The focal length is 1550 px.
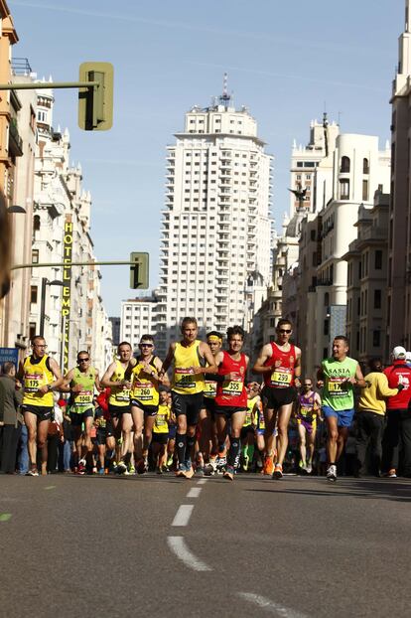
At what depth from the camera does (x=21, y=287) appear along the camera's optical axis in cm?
7606

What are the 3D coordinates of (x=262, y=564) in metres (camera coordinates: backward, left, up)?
(-9.02, -0.33, -1.49)

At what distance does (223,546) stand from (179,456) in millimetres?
8929

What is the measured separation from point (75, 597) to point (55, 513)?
518 centimetres

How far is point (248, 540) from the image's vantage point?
10461 millimetres

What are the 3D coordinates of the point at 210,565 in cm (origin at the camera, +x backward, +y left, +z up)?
(-891, -3, -148)

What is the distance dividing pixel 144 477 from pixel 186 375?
169cm

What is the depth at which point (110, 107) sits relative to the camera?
18500 mm

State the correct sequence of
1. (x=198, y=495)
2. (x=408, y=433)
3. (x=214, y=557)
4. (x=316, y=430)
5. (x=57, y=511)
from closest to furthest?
(x=214, y=557) → (x=57, y=511) → (x=198, y=495) → (x=408, y=433) → (x=316, y=430)

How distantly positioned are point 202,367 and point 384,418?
6.24 meters

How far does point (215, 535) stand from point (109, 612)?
153 inches

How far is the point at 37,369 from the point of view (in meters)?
21.4

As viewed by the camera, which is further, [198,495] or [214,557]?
[198,495]

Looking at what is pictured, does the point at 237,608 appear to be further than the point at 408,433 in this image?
No

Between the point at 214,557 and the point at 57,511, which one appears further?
the point at 57,511

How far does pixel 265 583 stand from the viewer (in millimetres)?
8133

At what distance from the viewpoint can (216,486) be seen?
16.9 meters

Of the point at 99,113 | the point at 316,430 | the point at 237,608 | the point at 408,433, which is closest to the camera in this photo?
the point at 237,608

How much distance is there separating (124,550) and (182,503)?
14.0 feet

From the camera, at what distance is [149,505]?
44.5 ft

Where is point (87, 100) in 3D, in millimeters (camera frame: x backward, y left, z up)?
(-18656, 1417, 2505)

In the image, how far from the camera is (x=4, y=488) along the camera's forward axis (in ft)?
53.5

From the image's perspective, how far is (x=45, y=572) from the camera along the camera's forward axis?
27.9ft
